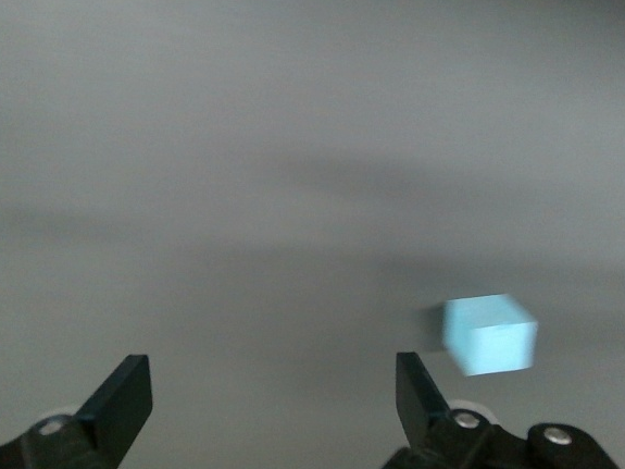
Is the light blue block seen at (489, 333) on the gripper's right or left side?
Right.
How far forward of the tool tip is the light blue block seen at (489, 333), along the tool axis?
26.9 cm.
